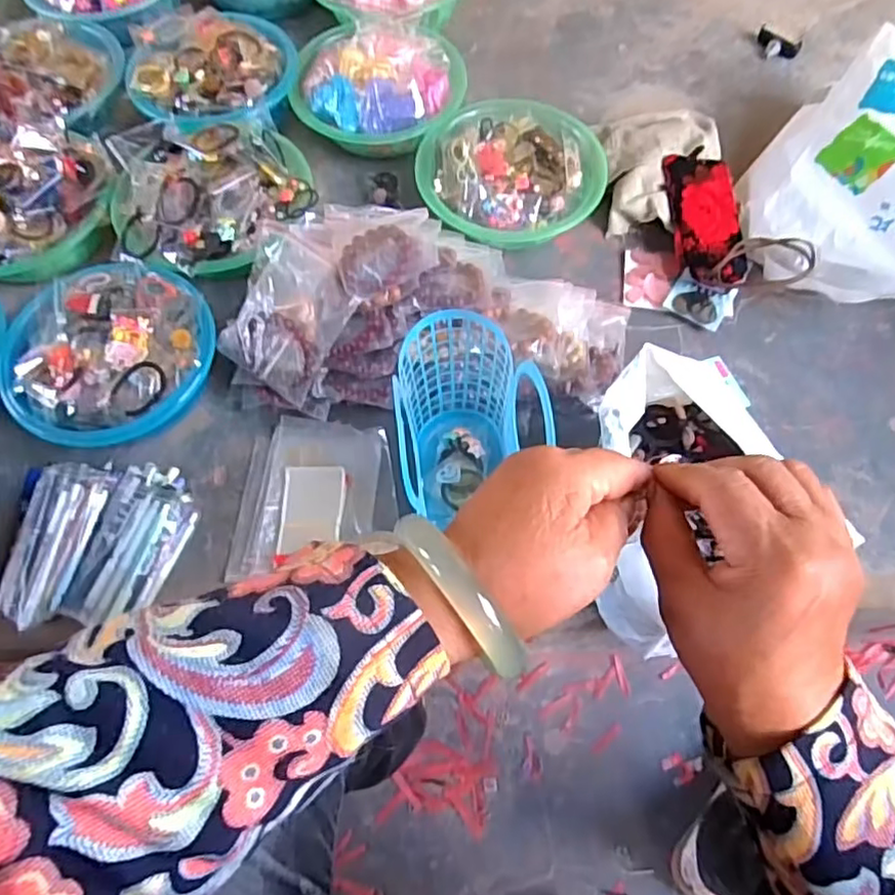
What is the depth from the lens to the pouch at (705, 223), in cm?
85.0
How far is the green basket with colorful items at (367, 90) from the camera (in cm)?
90.1
